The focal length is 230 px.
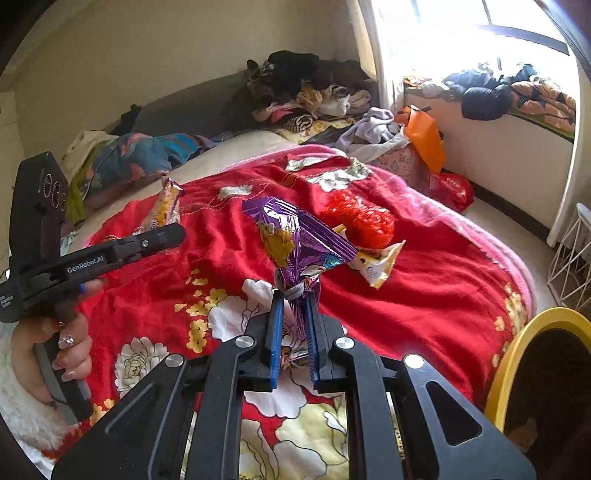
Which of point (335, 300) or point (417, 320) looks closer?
point (417, 320)

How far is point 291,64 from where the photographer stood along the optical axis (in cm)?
135.5

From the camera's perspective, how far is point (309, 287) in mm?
118

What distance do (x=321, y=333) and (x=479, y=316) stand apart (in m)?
0.231

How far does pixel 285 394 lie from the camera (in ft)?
0.578

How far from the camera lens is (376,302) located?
237 millimetres

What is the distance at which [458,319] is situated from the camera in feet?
0.640

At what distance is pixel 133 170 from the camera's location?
1.048m

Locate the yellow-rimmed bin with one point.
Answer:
(517, 355)

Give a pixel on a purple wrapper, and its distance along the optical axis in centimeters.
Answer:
[296,240], 11.5 centimeters

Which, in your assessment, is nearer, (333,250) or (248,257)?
(333,250)

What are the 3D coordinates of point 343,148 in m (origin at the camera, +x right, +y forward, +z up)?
(0.335, 1.436, 0.644)

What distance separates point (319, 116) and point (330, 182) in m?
1.397

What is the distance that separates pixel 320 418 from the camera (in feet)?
0.492

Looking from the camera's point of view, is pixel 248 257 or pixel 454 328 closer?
pixel 454 328

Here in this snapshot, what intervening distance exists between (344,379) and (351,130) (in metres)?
1.612

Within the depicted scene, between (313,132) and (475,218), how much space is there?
4.278 feet

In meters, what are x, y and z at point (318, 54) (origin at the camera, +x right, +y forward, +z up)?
(0.282, 1.928, 2.159)

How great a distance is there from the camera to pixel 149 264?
0.379 meters
